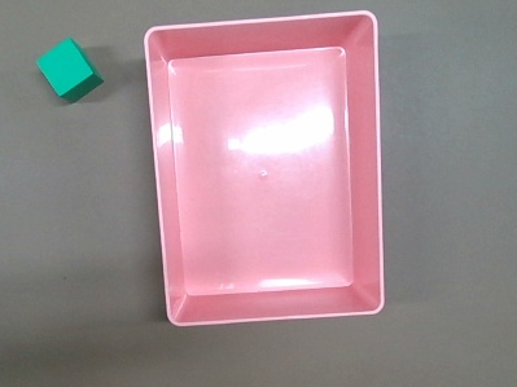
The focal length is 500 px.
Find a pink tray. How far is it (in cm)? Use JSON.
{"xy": [264, 105], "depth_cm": 61.3}
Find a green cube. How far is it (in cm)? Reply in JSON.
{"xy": [66, 66], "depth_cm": 56.7}
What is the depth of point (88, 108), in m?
0.618
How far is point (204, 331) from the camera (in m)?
0.661
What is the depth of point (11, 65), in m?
0.612
